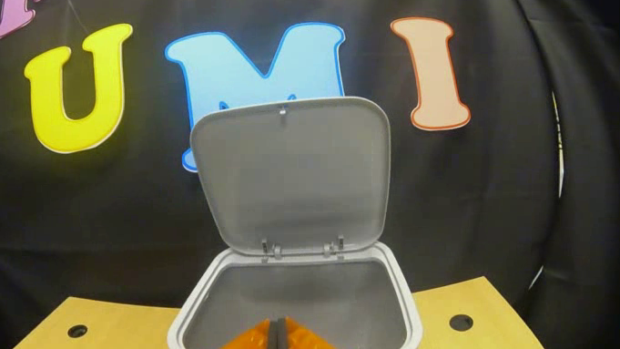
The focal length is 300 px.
<question>What's the depth to point <124, 189>, in m?</question>
<answer>0.481 metres.</answer>
<question>So is point <374, 233> further from the camera than 0.2 metres, would you say? Write 1 for yes and 0 for no.</question>
<answer>1</answer>
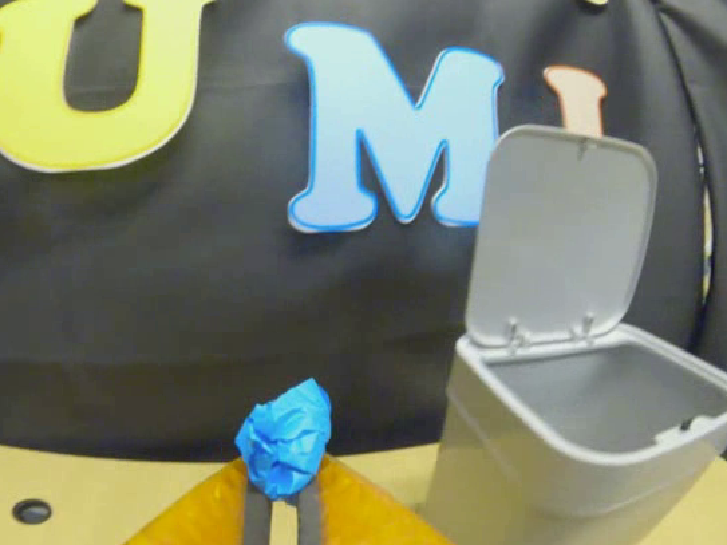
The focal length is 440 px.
<question>What's the depth to point <603, 150>, in m?</question>
<answer>0.323 metres.</answer>
<question>So is the paper at <285, 435> further from the camera than 0.3 metres, would you say? Write 1 for yes and 0 for no.</question>
<answer>0</answer>
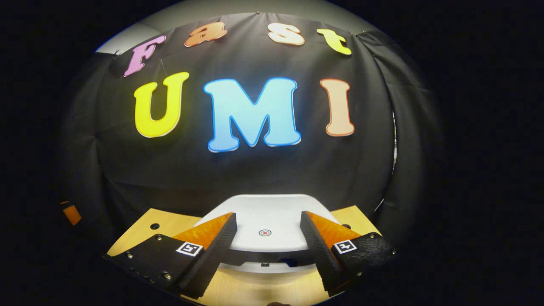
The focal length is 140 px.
<question>What's the depth to point <271, 194>, in m?</question>
<answer>0.516 metres.</answer>
<question>So is point <331, 85> further from the camera than 0.3 metres, would you say? Write 1 for yes and 0 for no.</question>
<answer>1</answer>
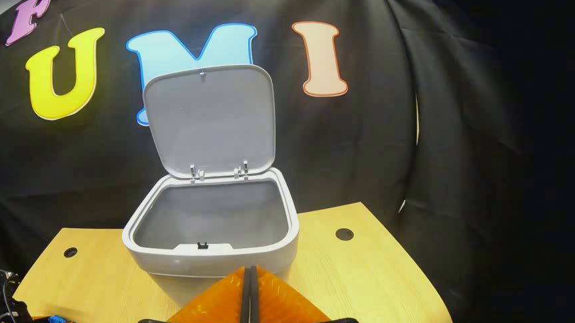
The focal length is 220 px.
<question>What's the depth to the bin at <211, 259>, in m?</question>
<answer>0.170 metres.</answer>
<question>So is point <386, 128> further from the camera than 1.1 metres, would you say? Write 1 for yes and 0 for no.</question>
<answer>0</answer>
